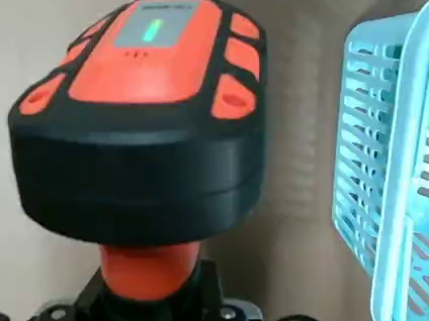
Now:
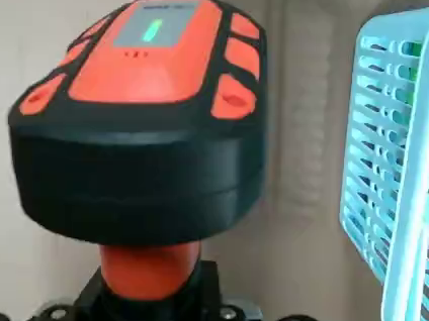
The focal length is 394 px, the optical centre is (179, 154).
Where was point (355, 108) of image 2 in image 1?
[345, 110]
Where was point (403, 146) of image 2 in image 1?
[388, 145]
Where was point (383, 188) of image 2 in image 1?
[372, 186]
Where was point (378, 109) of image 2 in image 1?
[366, 110]
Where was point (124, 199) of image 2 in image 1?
moved
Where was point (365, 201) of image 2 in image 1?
[355, 200]
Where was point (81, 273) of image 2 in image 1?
[80, 273]
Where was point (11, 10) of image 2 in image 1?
[12, 18]
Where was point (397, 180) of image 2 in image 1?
[383, 178]
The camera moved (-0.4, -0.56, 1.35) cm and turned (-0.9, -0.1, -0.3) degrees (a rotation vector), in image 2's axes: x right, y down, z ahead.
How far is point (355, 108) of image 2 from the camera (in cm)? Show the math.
In image 1: (345, 110)
Lens distortion: small
Without the rotation = (345, 110) rotated by (0.9, 0.1, 0.3) degrees = (346, 105)
Shift in x = 346 − 355 = -9 px, too small to triangulate
Depth by eye ≈ 42.1 cm
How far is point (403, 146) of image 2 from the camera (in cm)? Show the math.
In image 1: (388, 145)
Lens distortion: small
Without the rotation = (388, 145) rotated by (0.9, 0.1, 0.3) degrees = (389, 140)
Shift in x = 389 − 403 = -14 px
Pixels from centre = 389 − 179 = 210 px
Depth = (focal length × move right − pixels from centre × move ahead) ÷ shift = (394 × (-0.4) − 210 × 1.35) ÷ (-14) = (-157.6 − 283.5) ÷ (-14) = -441.1 ÷ (-14) = 31.5 cm
